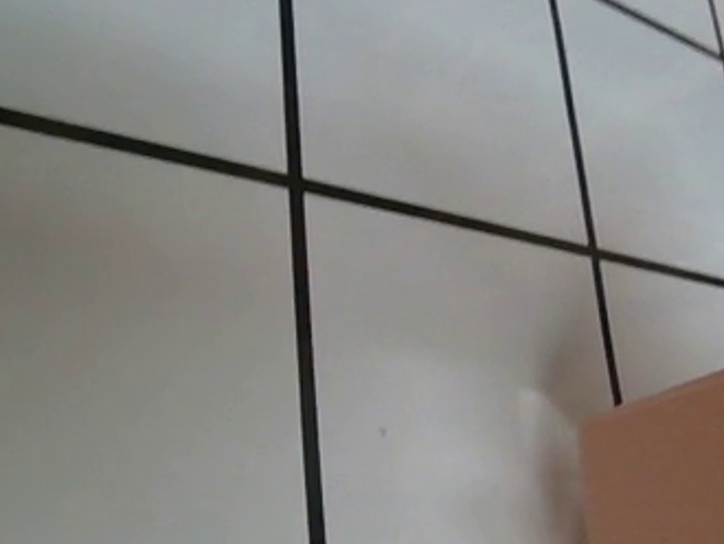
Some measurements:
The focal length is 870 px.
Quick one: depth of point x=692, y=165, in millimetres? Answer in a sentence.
Looking through the camera, point x=692, y=165 is about 301 millimetres away.
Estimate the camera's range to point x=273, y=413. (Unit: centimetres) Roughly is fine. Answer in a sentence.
Measured from the camera, point x=273, y=413 is 18 centimetres away.
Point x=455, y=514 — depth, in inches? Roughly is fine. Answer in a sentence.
The distance from the camera to point x=455, y=514 is 8 inches.
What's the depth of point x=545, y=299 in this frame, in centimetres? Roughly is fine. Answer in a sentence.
Along the camera's viewing axis, point x=545, y=299 is 23 centimetres out.
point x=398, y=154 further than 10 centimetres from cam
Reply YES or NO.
YES
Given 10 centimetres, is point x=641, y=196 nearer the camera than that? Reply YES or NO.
NO
